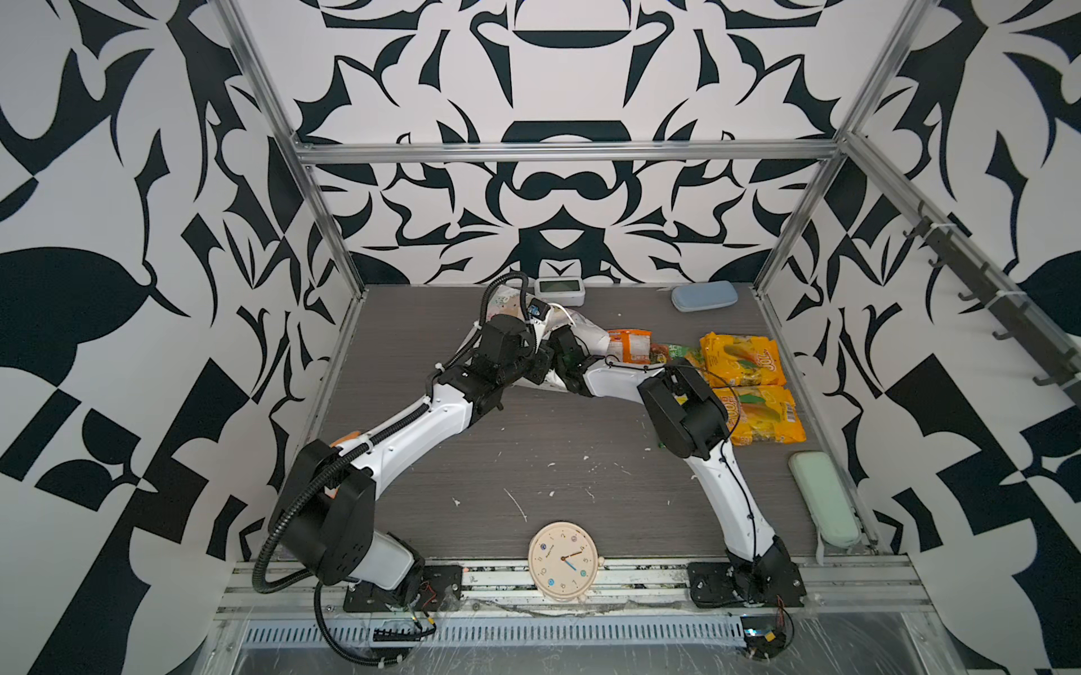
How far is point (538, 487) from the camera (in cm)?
87.1
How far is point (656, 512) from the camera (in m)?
0.838
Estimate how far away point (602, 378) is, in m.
0.763
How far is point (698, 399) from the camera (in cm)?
63.6
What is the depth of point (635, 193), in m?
1.059
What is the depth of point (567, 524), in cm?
78.9
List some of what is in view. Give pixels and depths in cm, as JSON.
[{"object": "blue-grey glasses case", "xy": [686, 297], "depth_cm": 117.5}, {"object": "pale green glasses case", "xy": [832, 508], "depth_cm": 81.3}, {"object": "aluminium base rail", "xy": [848, 601], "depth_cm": 73.8}]
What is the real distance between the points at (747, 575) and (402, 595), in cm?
53.4
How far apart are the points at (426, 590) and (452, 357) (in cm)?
42.5
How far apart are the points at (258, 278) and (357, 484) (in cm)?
62.8
